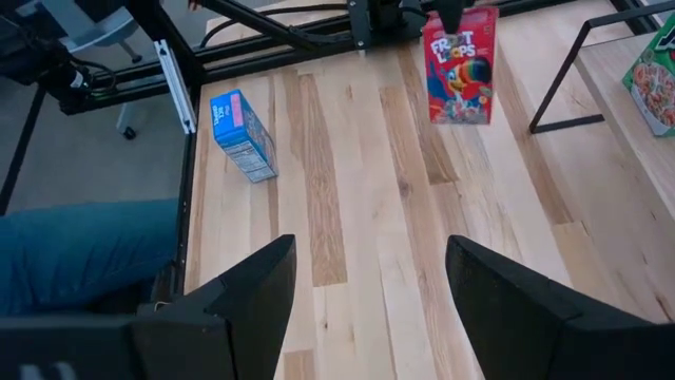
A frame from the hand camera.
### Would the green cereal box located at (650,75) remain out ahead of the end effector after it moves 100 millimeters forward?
yes

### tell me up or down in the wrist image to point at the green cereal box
up

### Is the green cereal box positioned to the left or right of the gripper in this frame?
right

